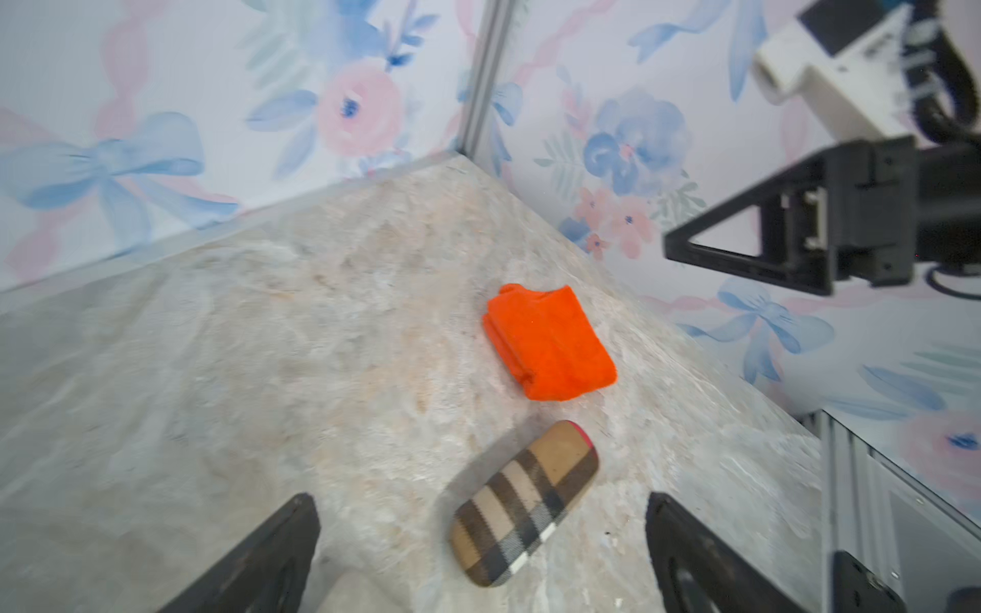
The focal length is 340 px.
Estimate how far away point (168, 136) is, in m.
0.34
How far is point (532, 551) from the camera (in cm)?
27.0
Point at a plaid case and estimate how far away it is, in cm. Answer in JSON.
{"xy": [509, 518], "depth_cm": 27.2}
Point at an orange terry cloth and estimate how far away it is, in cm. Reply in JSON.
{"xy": [536, 324], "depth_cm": 38.8}
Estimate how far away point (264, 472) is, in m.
0.27
